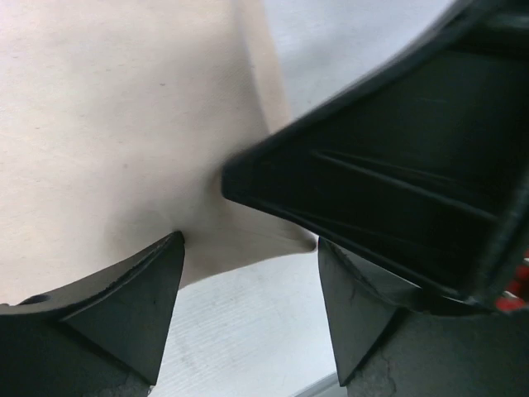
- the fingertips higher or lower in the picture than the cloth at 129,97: lower
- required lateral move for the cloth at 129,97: left
